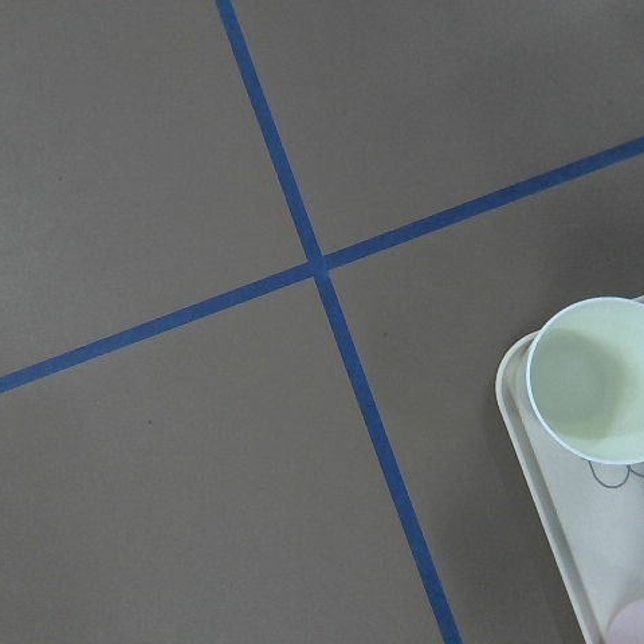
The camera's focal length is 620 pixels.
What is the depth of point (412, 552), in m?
0.370
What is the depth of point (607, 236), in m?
0.379
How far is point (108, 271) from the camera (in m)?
0.411
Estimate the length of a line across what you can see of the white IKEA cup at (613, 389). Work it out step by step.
Real span ≈ 8.4 cm
Endpoints: (613, 298), (613, 463)
Span in the image = 463 − 298 = 165 px
